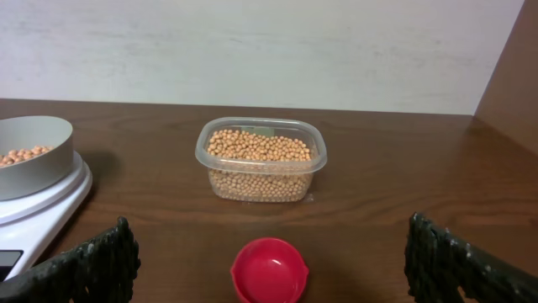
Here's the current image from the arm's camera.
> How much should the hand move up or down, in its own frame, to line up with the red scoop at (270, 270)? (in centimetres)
down by 13.5 centimetres
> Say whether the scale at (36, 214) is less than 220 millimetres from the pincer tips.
no
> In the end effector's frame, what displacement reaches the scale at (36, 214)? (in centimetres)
left by 24.5 centimetres, down by 11.0 centimetres, forward by 15.9 centimetres
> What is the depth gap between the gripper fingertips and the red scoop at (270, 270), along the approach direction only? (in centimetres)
11.2 centimetres
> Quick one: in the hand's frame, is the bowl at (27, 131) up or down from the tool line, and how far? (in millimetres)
down by 48 millimetres
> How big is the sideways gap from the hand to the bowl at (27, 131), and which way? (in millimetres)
left by 299 millimetres
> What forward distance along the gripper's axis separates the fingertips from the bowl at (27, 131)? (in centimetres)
24.1 centimetres
